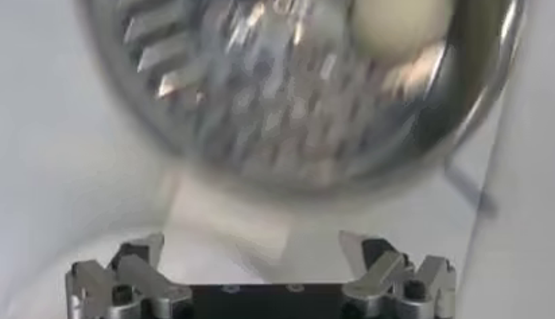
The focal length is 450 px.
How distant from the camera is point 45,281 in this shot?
41.4 cm

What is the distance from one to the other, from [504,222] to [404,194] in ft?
0.44

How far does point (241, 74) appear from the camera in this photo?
1.044 ft

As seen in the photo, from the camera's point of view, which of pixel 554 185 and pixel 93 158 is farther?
pixel 554 185

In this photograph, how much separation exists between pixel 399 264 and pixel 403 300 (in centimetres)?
2.7

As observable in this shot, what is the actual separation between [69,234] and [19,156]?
0.09 meters

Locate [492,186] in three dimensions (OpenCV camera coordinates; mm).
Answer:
(258, 32, 565)

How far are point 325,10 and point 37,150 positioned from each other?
304 mm

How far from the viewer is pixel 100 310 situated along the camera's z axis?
14.1 centimetres

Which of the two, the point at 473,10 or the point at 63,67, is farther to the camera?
the point at 63,67

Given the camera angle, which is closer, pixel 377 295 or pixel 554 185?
pixel 377 295

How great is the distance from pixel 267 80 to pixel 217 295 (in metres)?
0.20

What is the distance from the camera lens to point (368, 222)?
522mm

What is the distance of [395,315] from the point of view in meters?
0.16

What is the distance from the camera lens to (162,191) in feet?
1.49

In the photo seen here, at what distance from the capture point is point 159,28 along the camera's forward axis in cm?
30.1

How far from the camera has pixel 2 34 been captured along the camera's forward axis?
1.327ft

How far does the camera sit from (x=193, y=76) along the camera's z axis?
309mm

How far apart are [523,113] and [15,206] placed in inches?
23.13

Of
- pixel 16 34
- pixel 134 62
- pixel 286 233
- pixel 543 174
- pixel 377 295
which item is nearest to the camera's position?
pixel 377 295

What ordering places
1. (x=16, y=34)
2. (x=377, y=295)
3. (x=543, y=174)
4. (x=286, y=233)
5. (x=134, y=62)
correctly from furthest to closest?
(x=543, y=174) → (x=286, y=233) → (x=16, y=34) → (x=134, y=62) → (x=377, y=295)

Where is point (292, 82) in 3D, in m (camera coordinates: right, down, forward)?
(0.010, -0.056, 0.327)

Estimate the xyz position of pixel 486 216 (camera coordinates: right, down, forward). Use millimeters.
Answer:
(250, 67, 563)
